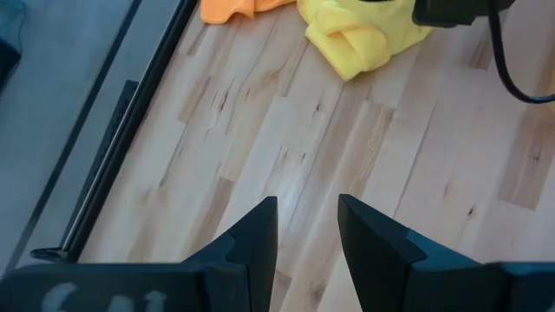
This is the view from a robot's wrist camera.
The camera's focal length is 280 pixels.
How far left or right, up or down, and forward or back must the fingertips move to reach the yellow towel located at x=361, y=31? right 9.6 cm, then up 8.8 cm, then forward 30.8 cm
